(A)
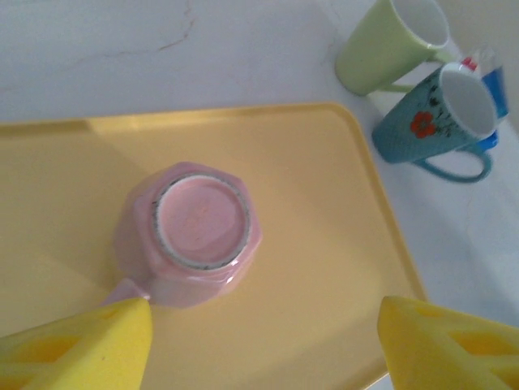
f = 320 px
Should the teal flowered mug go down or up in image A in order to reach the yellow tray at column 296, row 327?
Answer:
down
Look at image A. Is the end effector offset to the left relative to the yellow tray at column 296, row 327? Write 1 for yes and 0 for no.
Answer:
1
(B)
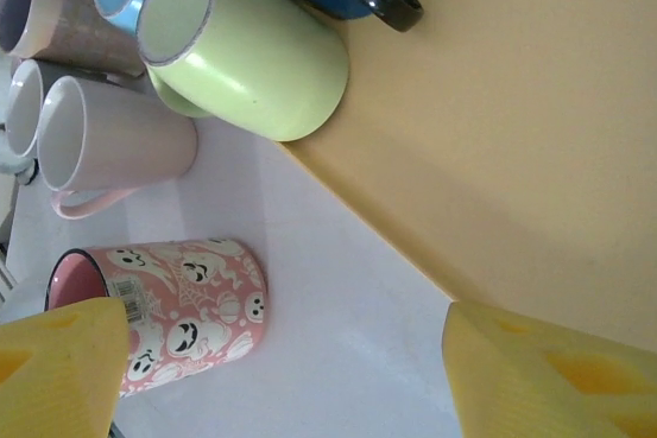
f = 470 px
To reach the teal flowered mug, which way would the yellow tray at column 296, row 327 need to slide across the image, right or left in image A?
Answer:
right
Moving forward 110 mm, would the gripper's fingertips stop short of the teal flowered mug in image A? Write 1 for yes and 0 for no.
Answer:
1
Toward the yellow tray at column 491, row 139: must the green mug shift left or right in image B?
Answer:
right
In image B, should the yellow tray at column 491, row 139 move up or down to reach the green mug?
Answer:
up
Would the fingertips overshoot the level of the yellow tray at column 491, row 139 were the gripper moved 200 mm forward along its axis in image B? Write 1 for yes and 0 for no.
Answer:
1
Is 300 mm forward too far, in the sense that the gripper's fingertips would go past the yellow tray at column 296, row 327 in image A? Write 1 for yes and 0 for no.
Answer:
1
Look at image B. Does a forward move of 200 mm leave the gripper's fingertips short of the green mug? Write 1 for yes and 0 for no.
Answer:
0
